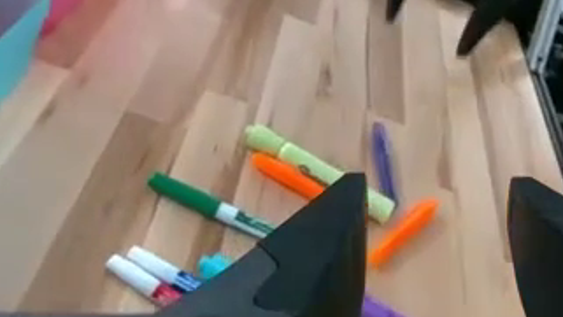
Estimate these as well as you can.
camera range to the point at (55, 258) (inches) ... 13.3
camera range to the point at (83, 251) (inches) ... 13.6
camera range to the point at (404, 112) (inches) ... 20.7
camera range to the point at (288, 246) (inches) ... 3.0
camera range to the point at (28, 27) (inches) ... 14.5
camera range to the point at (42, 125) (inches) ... 15.4
